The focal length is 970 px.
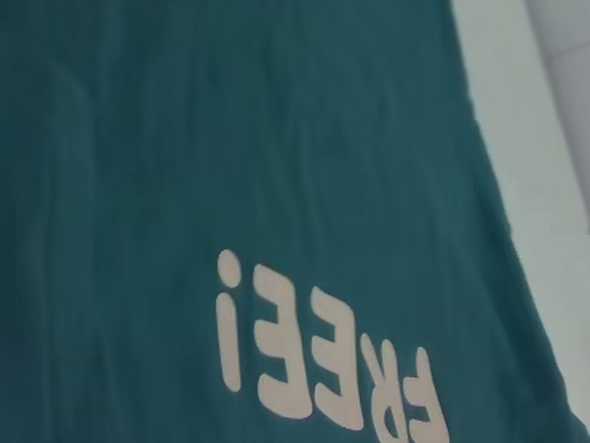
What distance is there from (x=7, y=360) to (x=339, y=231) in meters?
0.222

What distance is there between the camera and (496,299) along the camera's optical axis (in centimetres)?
57.3

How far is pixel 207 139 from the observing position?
0.358 metres

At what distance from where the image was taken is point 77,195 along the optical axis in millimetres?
273

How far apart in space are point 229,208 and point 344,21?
207 mm

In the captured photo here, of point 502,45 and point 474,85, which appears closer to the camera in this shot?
point 474,85

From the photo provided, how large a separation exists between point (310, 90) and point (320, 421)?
0.166 metres

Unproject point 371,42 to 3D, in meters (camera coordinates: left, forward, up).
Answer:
(-0.043, 0.557, 0.102)

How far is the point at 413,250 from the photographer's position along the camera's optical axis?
1.633ft

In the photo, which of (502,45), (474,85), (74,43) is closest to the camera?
(74,43)

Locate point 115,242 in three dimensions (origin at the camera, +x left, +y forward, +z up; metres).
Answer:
(0.054, 0.290, -0.006)

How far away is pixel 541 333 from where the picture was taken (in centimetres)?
57.0

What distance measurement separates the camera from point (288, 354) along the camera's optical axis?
359 mm

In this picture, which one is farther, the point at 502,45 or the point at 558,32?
the point at 558,32

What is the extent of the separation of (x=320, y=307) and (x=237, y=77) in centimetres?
10.0

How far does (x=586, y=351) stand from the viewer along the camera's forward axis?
73.0cm

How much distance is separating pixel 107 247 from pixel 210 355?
0.175 feet

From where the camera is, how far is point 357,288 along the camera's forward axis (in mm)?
428

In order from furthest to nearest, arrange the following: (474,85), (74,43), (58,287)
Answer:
(474,85) > (74,43) > (58,287)

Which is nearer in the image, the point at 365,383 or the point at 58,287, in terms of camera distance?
the point at 58,287

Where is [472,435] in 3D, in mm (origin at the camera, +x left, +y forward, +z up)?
(-84, 476, -102)

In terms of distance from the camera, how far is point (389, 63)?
0.569 m

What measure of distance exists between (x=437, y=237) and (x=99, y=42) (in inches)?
10.46
